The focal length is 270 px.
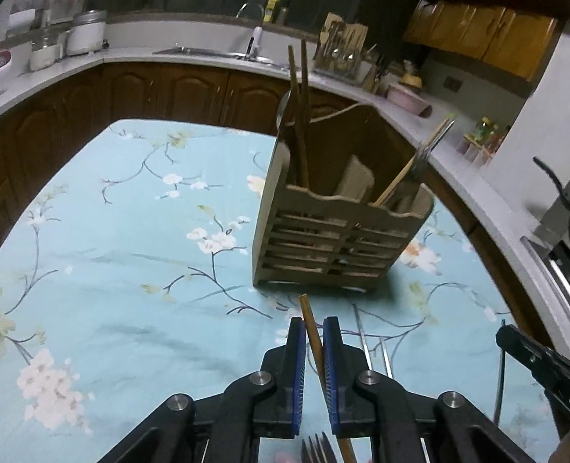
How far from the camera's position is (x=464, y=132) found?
1023 millimetres

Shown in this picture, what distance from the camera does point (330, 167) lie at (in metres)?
0.250

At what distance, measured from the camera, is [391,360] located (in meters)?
0.239

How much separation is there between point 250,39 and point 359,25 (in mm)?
666

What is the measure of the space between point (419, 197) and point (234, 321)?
211mm

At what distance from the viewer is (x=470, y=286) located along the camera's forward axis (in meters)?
0.372

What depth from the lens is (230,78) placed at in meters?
1.119

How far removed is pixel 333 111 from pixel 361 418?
1.398 meters

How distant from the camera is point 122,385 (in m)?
0.160

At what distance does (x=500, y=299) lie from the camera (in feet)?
1.211

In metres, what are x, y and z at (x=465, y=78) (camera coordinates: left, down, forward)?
(-1.073, -0.995, 1.217)

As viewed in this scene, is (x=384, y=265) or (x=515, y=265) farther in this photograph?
(x=515, y=265)

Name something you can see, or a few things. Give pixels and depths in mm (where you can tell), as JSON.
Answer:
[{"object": "wooden slatted utensil holder", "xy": [337, 232], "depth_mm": 222}, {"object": "wooden chopstick", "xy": [315, 341]}, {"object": "kitchen counter", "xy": [178, 54], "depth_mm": 1082}, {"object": "blue floral tablecloth", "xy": [112, 264], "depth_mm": 241}]

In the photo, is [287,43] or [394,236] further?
[287,43]

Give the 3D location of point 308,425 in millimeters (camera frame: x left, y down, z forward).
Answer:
(-16, 154, 177)

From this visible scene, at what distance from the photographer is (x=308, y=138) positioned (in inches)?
9.14

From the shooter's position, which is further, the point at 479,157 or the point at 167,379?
the point at 479,157

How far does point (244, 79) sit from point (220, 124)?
0.841 ft
